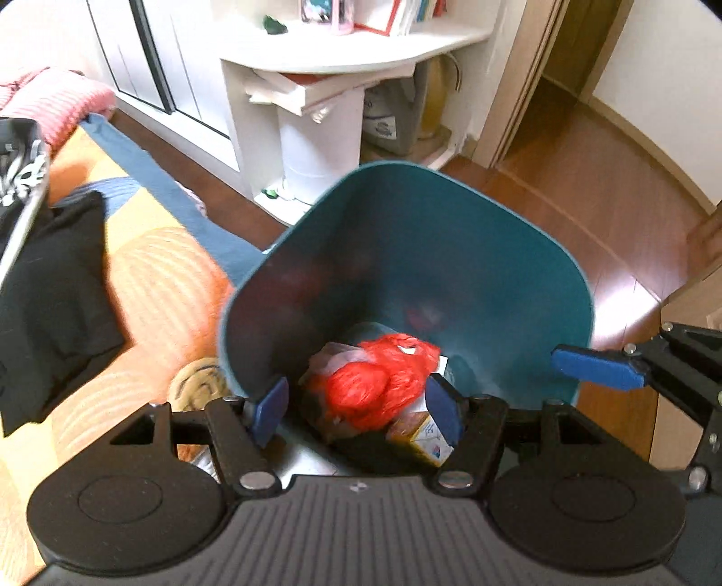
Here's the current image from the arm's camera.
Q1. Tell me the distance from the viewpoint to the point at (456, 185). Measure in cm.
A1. 25.1 centimetres

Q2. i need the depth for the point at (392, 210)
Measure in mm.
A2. 294 millimetres

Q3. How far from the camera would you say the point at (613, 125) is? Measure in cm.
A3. 120.6 centimetres

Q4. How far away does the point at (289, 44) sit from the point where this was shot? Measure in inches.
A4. 16.5 inches

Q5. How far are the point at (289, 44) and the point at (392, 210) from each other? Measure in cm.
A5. 37.8 centimetres

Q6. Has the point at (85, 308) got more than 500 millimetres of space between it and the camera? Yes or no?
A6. no

